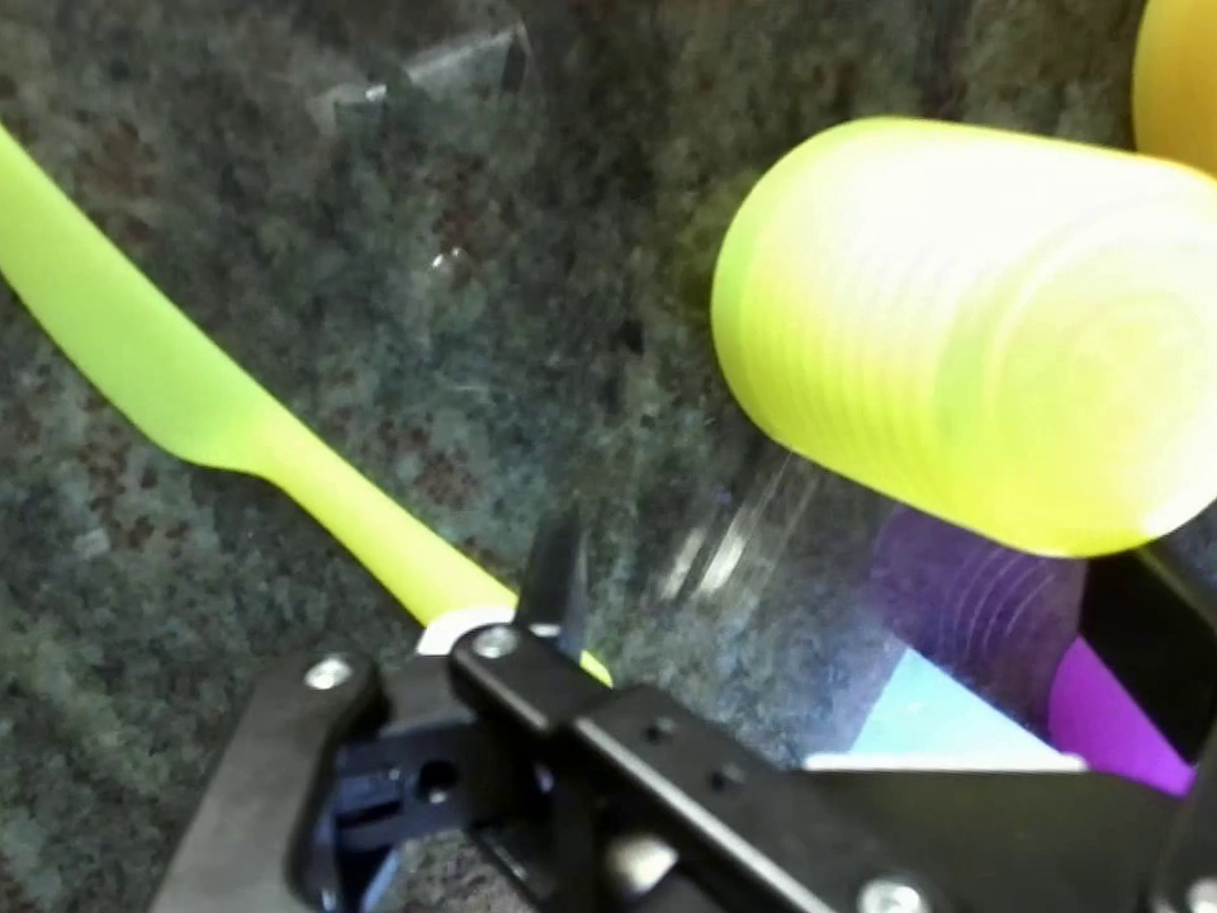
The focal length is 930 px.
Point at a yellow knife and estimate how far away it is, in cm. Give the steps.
Location: (221, 414)
Edges: (146, 437), (224, 352)
Apparent span = √((224 − 146)² + (437 − 352)²) = 115 px
Real span ≈ 2.3 cm
Distance = focal length × real span / apparent span = 930 × 2.3 / 115 = 18.6 cm
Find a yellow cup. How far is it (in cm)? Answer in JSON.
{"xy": [1000, 335], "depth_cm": 12.3}
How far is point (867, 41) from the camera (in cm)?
19.0
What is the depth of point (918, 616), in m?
0.232
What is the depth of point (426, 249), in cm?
18.4
